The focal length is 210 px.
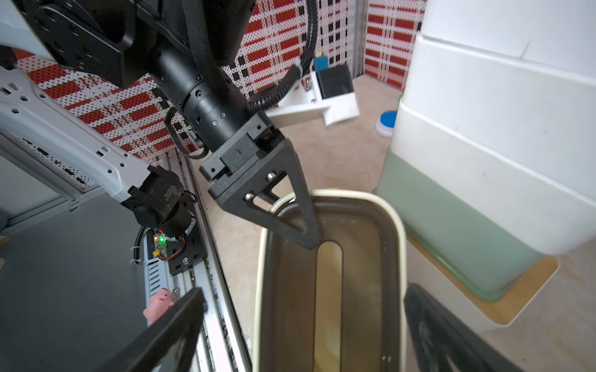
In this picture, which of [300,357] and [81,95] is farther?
[81,95]

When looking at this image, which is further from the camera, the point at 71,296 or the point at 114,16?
the point at 71,296

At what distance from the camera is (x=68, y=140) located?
0.289m

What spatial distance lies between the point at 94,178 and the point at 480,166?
49.9 centimetres

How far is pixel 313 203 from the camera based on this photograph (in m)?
0.172

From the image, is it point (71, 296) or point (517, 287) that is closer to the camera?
point (517, 287)

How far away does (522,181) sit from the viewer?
15.7 centimetres

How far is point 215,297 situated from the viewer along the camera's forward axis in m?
0.374

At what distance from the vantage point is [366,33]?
0.764 metres

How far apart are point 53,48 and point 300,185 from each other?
0.739 feet

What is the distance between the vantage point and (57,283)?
1.395ft

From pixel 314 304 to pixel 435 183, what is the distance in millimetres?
173

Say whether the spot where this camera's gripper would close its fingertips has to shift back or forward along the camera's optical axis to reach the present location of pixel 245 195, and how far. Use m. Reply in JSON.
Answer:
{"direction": "forward", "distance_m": 0.058}

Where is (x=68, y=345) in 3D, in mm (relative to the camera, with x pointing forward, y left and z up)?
(349, 389, -255)

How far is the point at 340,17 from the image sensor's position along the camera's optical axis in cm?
71.3

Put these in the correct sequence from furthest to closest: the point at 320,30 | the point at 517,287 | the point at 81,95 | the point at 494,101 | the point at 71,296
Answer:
the point at 320,30
the point at 81,95
the point at 71,296
the point at 517,287
the point at 494,101

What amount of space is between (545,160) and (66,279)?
735 millimetres

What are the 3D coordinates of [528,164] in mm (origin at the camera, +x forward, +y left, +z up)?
(150, -165, 13)

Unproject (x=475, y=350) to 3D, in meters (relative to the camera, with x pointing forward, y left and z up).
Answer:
(0.063, -0.053, -0.047)

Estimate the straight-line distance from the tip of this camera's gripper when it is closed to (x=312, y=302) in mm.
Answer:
87

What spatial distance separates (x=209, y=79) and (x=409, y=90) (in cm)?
18.8

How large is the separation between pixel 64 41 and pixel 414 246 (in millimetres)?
406

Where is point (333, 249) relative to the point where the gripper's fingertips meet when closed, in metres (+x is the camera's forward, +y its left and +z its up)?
(0.078, -0.027, -0.001)

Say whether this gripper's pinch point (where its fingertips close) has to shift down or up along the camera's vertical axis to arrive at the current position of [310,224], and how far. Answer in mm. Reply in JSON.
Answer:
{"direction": "up", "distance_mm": 20}

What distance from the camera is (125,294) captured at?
0.392 m

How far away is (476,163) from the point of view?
0.590 feet

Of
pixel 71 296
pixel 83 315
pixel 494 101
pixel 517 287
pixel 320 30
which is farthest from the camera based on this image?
pixel 320 30
